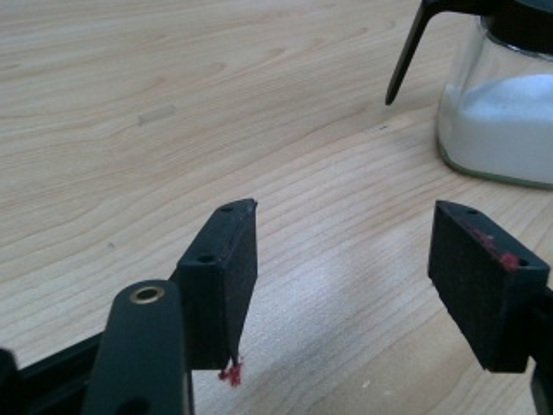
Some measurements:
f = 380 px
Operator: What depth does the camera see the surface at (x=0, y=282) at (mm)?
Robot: 143 mm
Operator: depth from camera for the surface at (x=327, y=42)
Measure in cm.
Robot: 29.0 cm
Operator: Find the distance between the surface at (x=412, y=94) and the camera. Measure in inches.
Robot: 9.4 in
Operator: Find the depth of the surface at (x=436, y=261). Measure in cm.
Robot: 9.9 cm
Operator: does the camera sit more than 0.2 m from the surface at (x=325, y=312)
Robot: nope
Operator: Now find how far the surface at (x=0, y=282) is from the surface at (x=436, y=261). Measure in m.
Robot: 0.151 m
